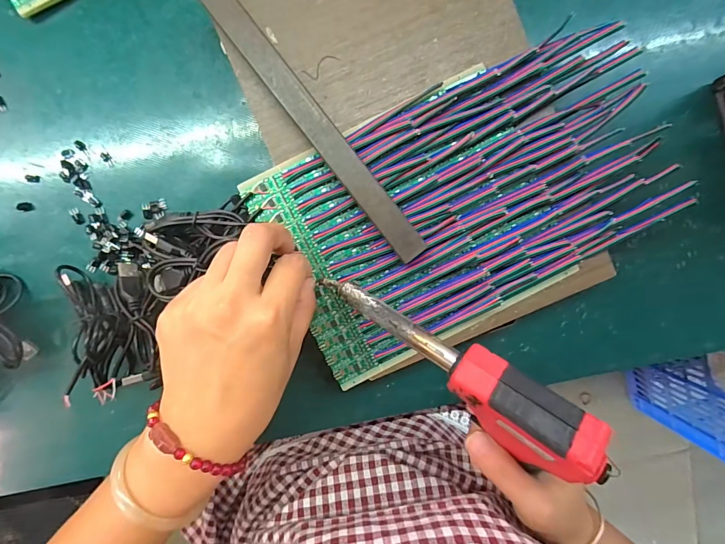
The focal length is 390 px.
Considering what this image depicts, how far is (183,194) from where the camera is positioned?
306mm

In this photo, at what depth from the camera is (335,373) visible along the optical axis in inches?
11.18

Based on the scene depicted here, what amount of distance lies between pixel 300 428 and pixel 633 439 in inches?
46.45

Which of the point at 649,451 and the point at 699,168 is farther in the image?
the point at 649,451

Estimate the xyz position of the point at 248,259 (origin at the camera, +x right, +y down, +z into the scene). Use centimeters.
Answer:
(-6.3, -0.7, 21.5)

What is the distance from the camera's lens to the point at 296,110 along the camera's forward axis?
25.6 cm

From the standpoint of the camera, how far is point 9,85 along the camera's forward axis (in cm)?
29.4

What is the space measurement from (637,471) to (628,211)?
1.19m

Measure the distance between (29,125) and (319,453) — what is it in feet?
1.16

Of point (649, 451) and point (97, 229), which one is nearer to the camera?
point (97, 229)

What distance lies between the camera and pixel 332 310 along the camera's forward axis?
0.28 meters

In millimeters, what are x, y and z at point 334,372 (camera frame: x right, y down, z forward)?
(-21, 73, 284)

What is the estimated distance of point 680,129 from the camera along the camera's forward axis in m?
0.33

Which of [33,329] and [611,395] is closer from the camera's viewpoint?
[33,329]

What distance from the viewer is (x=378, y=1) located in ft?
0.89

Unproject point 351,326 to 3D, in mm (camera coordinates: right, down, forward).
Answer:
(-8, 39, 284)

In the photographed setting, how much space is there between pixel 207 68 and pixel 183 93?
0.03 m

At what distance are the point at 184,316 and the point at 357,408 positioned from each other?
170 mm

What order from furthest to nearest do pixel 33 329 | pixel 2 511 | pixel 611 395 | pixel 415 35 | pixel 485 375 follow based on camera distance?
1. pixel 611 395
2. pixel 2 511
3. pixel 33 329
4. pixel 415 35
5. pixel 485 375

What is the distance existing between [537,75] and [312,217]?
0.613 ft

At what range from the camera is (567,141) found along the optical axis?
27.4cm

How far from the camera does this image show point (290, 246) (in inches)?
10.14

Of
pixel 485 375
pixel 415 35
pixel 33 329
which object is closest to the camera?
pixel 485 375
